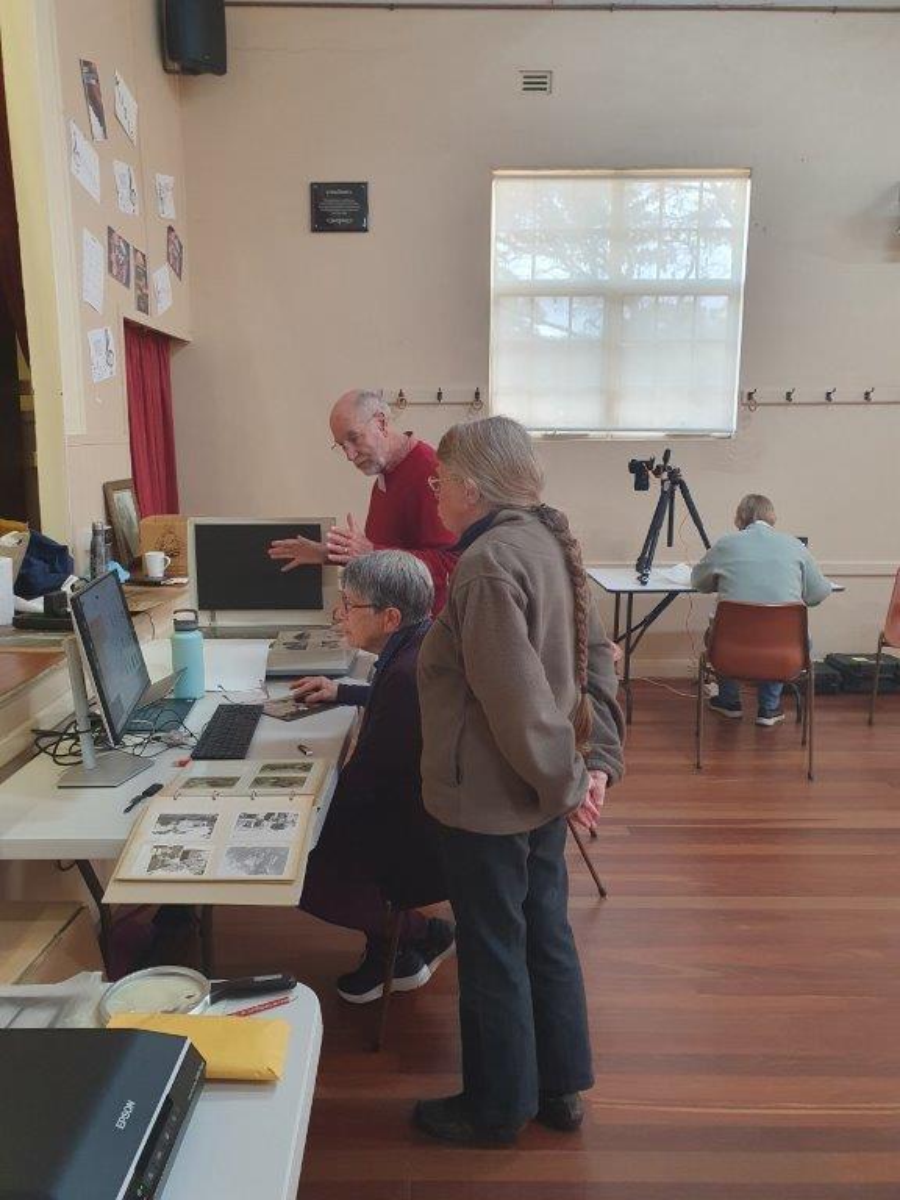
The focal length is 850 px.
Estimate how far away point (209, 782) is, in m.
1.666
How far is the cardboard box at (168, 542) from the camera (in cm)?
357.8
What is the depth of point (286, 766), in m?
1.745
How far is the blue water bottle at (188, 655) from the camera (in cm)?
224.2
